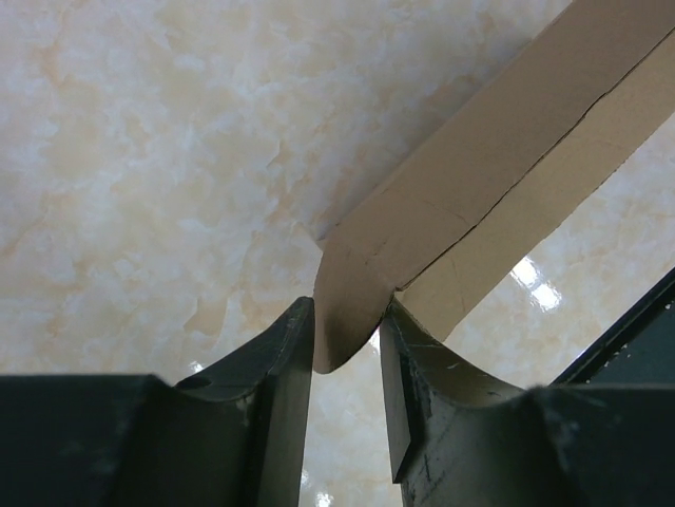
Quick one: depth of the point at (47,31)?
Roughly 33.4 cm
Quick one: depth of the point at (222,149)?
Roughly 34.3 cm
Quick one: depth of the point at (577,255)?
Roughly 36.3 cm
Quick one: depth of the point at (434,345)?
Roughly 9.6 cm
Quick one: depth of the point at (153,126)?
Roughly 34.0 cm
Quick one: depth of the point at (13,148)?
Roughly 33.3 cm
